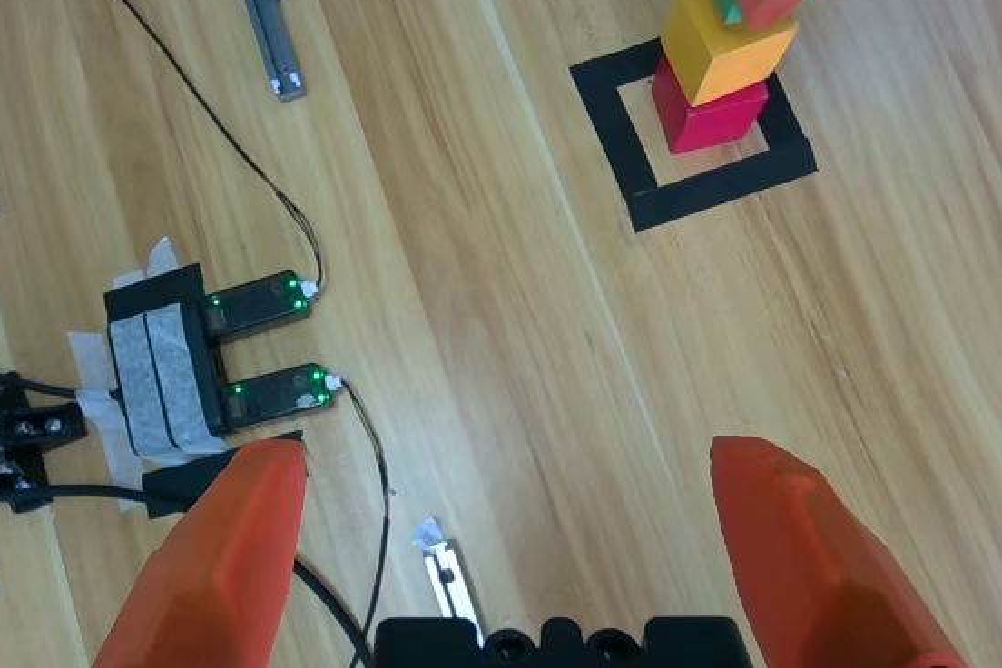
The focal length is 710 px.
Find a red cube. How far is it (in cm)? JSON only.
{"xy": [721, 122], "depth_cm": 35.1}
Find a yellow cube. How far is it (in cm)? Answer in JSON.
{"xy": [717, 58], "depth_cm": 30.0}
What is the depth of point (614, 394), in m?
0.366
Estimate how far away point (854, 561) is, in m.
0.104
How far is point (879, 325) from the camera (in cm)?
36.1
